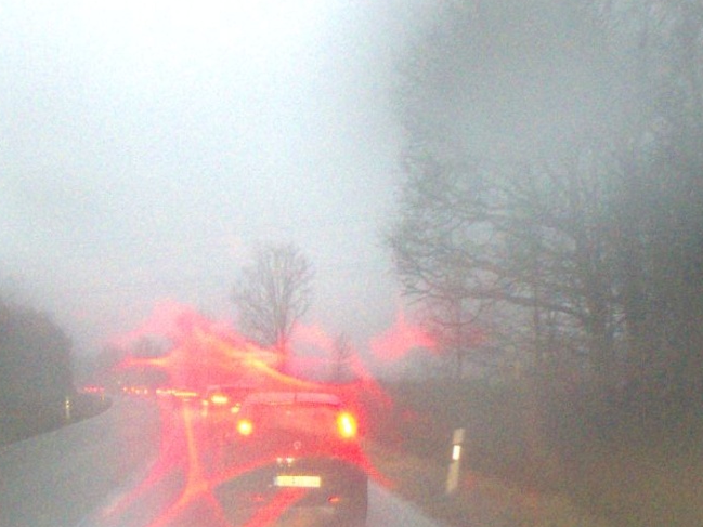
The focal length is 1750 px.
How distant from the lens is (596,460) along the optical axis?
47601mm

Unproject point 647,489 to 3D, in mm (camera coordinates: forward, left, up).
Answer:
(46838, -7908, -5776)

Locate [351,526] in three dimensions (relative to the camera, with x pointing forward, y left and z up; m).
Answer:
(18.75, 0.01, -2.71)

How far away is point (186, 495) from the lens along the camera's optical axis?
729 inches

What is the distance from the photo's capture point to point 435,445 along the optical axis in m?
24.6

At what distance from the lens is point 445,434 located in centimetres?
2466

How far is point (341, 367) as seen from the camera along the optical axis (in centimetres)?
1891

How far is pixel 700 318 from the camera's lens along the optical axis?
54.7 m

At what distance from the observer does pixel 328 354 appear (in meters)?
19.0

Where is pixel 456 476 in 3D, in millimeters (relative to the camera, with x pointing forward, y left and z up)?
(24622, -1487, -2875)

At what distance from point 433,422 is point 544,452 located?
23.3 m

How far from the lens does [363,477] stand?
18891 millimetres

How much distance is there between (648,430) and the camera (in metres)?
45.9
